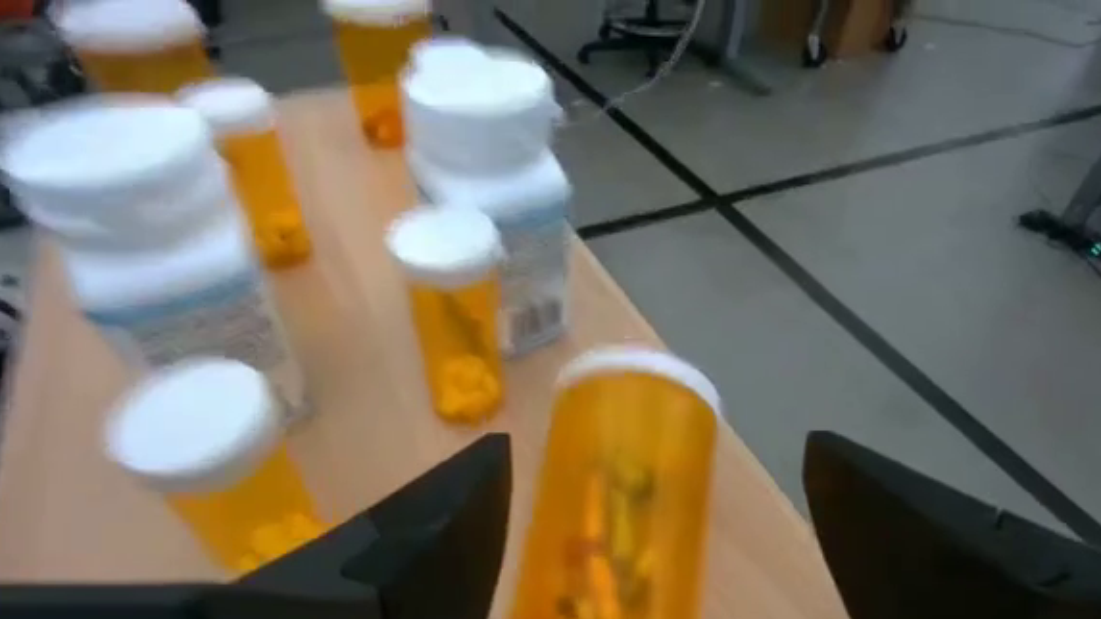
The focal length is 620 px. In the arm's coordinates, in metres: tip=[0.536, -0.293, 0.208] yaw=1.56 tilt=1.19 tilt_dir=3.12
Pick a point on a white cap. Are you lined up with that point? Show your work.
White cap: pixel (195, 429)
Going straight down, the gripper lands at: (632, 609)
Error right in the picture ≈ -0.081 m
Error up in the picture ≈ 0.001 m
Picture right, in the arm's axes = (cos(yaw), sin(yaw)) = (cos(1.56), sin(1.56)) = (0.011, 1.000)
Picture up, in the arm's axes = (-sin(yaw), cos(yaw)) = (-1.000, 0.011)
Move = error right × picture right + error up × picture up = -0.081 × (0.011, 1.000) + 0.001 × (-1.000, 0.011) = (-0.002, -0.081) m
New position = tip + move = (0.536, -0.293) + (-0.002, -0.081) = (0.534, -0.374) m
Distance to move = √((-0.002)² + (-0.081)²) = 0.081 m
Lined up (within 0.02 m)? 0.081 ≥ 0.02, so no
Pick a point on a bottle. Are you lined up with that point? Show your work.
Bottle: pixel (229, 99)
Going straight down, the gripper lands at: (632, 609)
Error right in the picture ≈ -0.129 m
Error up in the picture ≈ 0.131 m
Picture right, in the arm's axes = (cos(yaw), sin(yaw)) = (cos(1.56), sin(1.56)) = (0.011, 1.000)
Picture up, in the arm's axes = (-sin(yaw), cos(yaw)) = (-1.000, 0.011)
Move = error right × picture right + error up × picture up = -0.129 × (0.011, 1.000) + 0.131 × (-1.000, 0.011) = (-0.132, -0.128) m
New position = tip + move = (0.536, -0.293) + (-0.132, -0.128) = (0.404, -0.421) m
Distance to move = √((-0.132)² + (-0.128)²) = 0.184 m
Lined up (within 0.02 m)? 0.184 ≥ 0.02, so no
